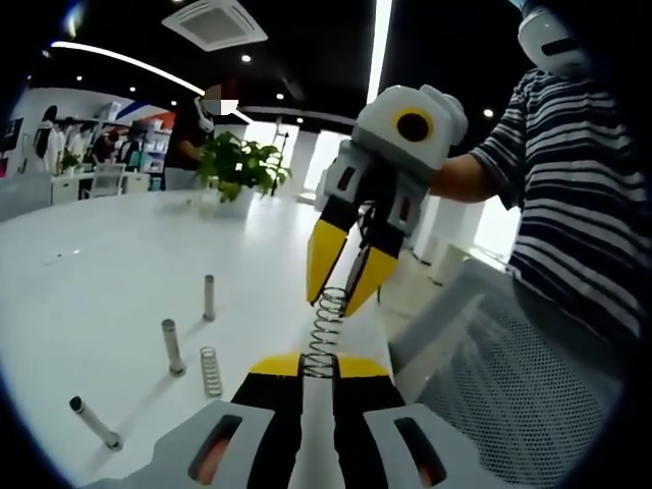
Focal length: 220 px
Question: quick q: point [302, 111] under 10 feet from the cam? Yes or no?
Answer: No

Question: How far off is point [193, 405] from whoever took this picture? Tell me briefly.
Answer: The depth is 0.4 feet.

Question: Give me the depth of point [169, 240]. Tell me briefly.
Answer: Roughly 1.3 feet.

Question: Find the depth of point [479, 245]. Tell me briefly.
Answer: Roughly 11.0 feet.

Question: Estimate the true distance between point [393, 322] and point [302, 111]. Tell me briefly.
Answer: Straight line: 15.6 feet.

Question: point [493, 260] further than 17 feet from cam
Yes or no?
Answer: No

